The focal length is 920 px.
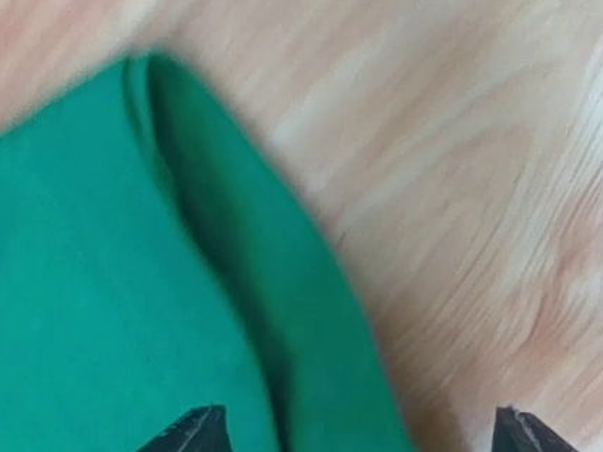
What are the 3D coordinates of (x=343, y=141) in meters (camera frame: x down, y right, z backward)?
(-0.015, 0.008, -0.165)

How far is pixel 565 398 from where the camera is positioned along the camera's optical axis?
0.534 ft

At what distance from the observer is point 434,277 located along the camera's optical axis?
0.541 feet

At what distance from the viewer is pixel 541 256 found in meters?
0.160

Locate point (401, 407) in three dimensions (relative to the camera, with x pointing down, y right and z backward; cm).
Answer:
(3.4, 1.9, -17.0)

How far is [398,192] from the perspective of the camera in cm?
16.4

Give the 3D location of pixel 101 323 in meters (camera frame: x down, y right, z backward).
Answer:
(0.019, -0.038, -0.177)

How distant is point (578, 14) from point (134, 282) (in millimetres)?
92

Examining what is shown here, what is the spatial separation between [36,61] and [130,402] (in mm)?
66

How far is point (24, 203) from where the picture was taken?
0.577 ft

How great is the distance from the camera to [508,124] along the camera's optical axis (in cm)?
15.8

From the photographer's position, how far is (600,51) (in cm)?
15.2

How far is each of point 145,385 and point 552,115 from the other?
0.091 meters

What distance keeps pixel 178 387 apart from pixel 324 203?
0.150 feet

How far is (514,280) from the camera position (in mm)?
161

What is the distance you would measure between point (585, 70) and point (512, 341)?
0.049m

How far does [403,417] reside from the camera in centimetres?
17.1
